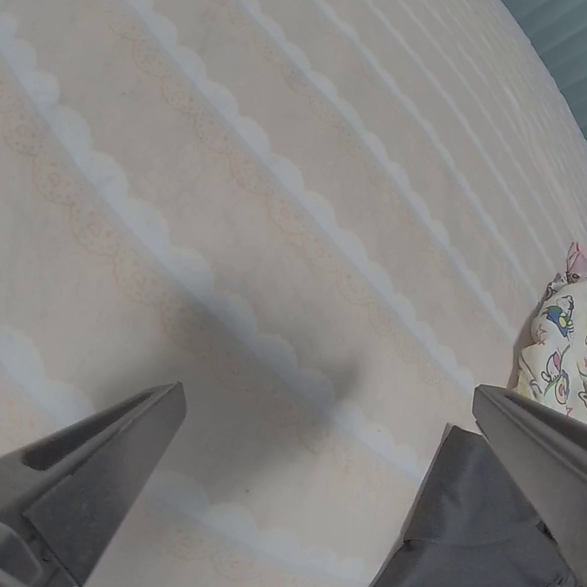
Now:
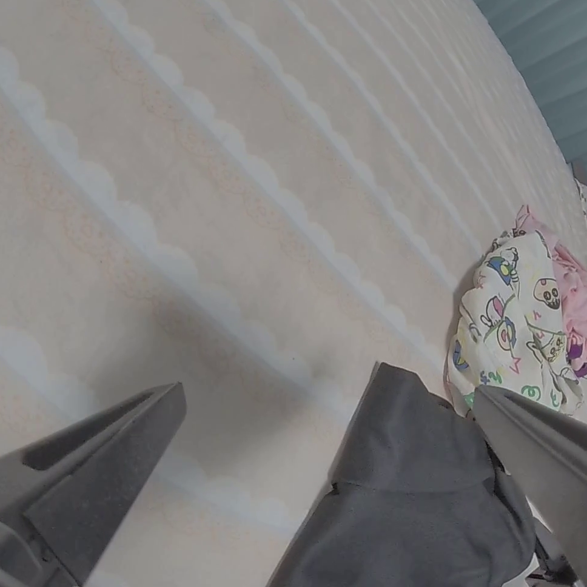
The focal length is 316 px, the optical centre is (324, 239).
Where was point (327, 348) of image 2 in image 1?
[408, 417]
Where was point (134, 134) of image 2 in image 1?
[227, 212]
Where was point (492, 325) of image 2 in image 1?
[551, 381]
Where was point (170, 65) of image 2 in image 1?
[256, 128]
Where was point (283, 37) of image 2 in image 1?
[361, 88]
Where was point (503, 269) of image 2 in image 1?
[560, 321]
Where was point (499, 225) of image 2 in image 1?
[553, 268]
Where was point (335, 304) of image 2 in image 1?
[416, 373]
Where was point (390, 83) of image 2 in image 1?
[458, 129]
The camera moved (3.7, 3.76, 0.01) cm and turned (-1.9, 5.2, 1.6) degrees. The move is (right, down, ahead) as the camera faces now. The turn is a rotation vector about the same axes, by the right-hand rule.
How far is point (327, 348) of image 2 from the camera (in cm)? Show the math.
Same point in image 1: (408, 417)
Lens distortion: too large to triangulate
Estimated depth: about 18.6 cm
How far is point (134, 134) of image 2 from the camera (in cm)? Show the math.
Same point in image 1: (227, 212)
Lens distortion: too large to triangulate
Estimated depth: about 14.3 cm
